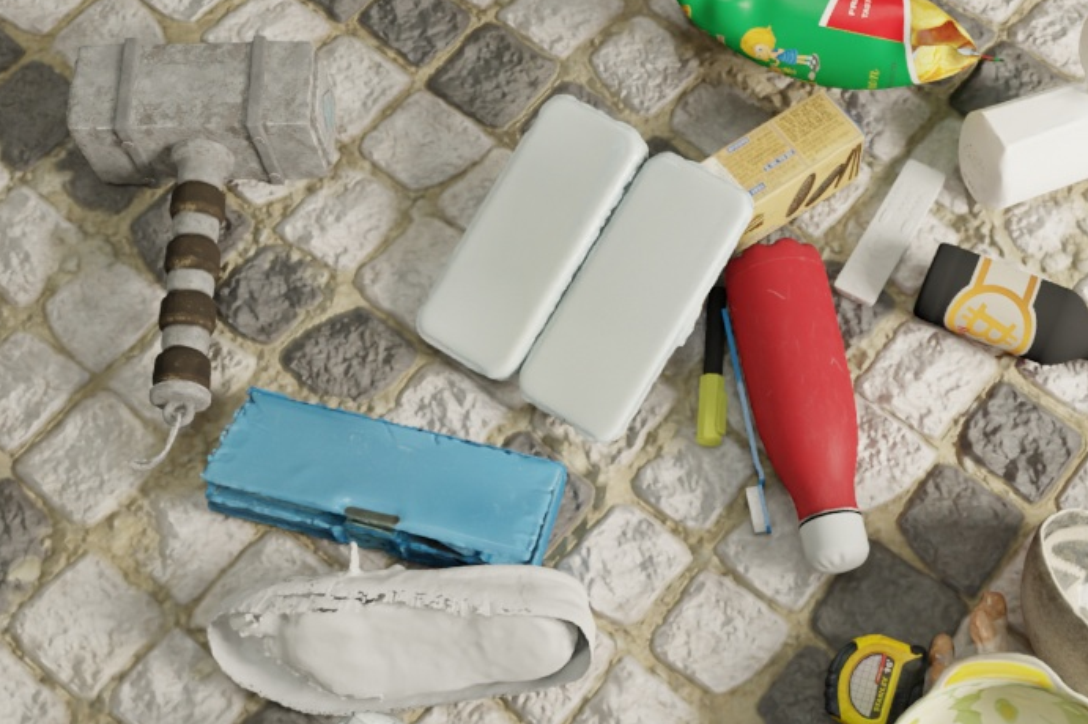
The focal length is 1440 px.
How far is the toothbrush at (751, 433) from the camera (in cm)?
102.0
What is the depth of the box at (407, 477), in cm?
97.8
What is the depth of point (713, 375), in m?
1.034
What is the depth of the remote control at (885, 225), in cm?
109.8
